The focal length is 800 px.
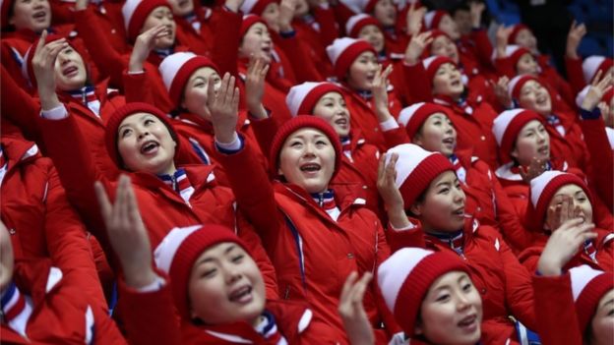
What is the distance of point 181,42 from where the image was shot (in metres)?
4.16

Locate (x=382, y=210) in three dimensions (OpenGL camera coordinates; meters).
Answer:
(0.31, -0.16, -3.29)

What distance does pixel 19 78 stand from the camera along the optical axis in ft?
10.9

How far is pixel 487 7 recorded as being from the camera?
646cm

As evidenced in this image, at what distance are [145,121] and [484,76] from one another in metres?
3.36

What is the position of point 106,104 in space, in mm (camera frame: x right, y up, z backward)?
(-799, 271, -3197)

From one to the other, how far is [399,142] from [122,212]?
1.84 meters

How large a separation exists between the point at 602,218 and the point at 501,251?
90cm

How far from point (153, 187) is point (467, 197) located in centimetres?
141

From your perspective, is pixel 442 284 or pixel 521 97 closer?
pixel 442 284

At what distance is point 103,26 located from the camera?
3.99m

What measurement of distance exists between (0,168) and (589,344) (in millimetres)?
1892

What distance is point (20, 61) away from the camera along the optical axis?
11.0 feet

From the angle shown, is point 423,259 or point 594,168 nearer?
point 423,259

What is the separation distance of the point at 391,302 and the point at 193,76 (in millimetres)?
1460

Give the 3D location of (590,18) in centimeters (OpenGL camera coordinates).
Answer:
(234, 128, -662)

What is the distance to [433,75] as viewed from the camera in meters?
4.42

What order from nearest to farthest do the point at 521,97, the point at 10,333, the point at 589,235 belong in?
the point at 10,333, the point at 589,235, the point at 521,97

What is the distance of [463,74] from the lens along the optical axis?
5.22m

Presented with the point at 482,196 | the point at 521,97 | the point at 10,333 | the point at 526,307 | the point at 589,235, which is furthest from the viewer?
the point at 521,97

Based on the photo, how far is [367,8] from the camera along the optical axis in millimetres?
5523

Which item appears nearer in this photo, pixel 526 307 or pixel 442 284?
pixel 442 284

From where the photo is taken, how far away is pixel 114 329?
2.05 m
